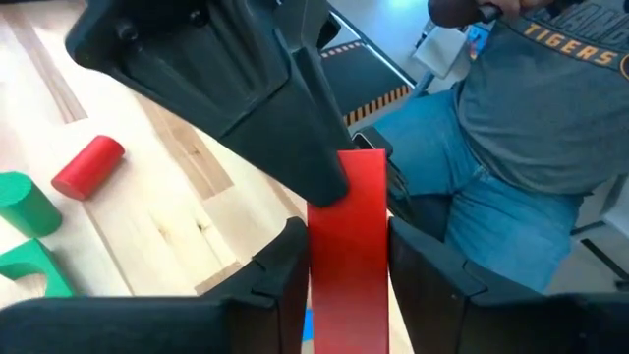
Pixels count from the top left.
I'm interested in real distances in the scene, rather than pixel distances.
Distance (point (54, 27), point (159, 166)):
25.2 centimetres
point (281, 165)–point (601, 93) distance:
68.3 centimetres
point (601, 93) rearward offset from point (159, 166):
19.9 centimetres
